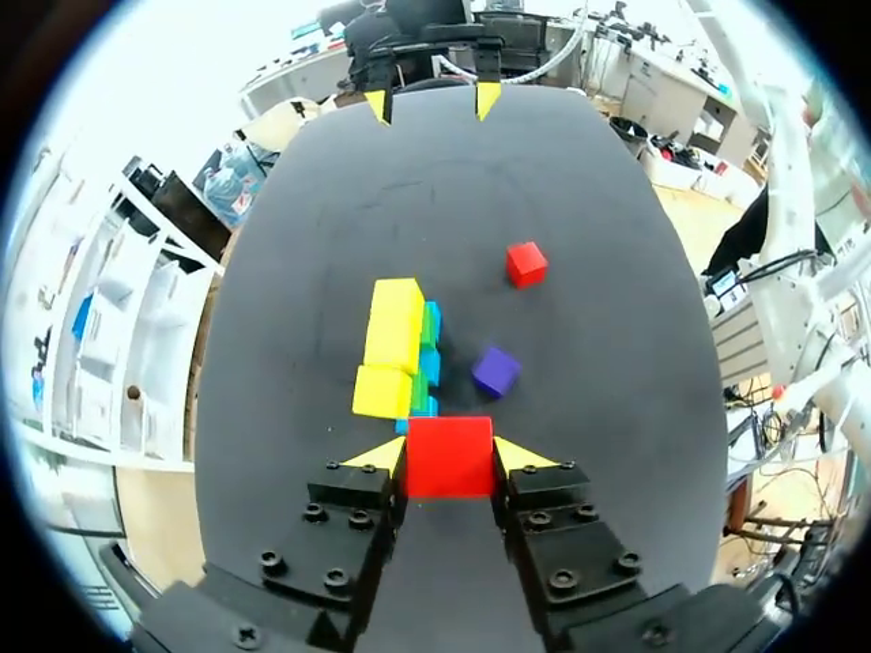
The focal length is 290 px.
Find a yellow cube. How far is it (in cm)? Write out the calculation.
Position in the image: (383, 391)
Opposite edges: (380, 416), (385, 369)
Apparent size = √((385 - 380)² + (416 - 369)²) = 47 px
True size ≈ 3.0 cm
Distance = focal length · true size / apparent size = 290 · 3.0 / 47 = 18.5 cm
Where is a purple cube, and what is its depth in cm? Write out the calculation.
Position in the image: (497, 370)
Opposite edges: (483, 389), (507, 354)
Apparent size = √((507 - 483)² + (389 - 354)²) = 42 px
True size ≈ 3.5 cm
Distance = focal length · true size / apparent size = 290 · 3.5 / 42 = 24.2 cm
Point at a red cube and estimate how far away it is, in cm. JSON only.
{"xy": [449, 449], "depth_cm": 9.6}
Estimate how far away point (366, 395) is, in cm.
17.2
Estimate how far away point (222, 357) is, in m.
0.300
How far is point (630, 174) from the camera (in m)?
0.334
